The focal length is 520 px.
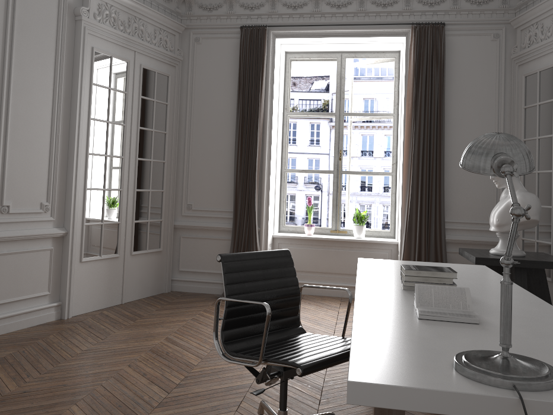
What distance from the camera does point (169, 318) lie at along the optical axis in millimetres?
4971

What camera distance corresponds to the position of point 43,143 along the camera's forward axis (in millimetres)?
4501

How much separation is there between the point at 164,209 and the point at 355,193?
14.2 ft

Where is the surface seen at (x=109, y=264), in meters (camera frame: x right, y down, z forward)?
(-1.67, 0.56, 5.27)

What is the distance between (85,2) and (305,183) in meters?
5.50

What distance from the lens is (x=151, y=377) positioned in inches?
136

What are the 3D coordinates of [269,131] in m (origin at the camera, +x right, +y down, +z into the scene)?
(-0.09, -0.88, 6.03)

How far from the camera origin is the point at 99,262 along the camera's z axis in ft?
16.9

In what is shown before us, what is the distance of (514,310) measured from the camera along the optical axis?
7.64 ft

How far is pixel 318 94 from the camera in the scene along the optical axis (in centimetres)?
944

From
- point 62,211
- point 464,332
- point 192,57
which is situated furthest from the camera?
point 192,57

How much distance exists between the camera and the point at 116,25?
5.10 metres

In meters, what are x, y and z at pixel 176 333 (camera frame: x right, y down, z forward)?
(-0.84, 1.05, 4.47)

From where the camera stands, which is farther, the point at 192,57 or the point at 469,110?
the point at 192,57

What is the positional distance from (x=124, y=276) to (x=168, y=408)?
268 cm

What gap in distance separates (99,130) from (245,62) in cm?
191

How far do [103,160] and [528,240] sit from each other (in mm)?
4260

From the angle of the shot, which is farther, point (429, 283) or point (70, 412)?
point (70, 412)

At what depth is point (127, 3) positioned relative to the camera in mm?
5167

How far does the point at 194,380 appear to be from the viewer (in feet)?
11.3

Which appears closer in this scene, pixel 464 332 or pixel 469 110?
pixel 464 332

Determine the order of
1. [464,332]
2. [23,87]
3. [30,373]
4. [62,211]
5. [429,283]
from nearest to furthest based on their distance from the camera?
[464,332], [429,283], [30,373], [23,87], [62,211]

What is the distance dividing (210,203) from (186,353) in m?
2.48
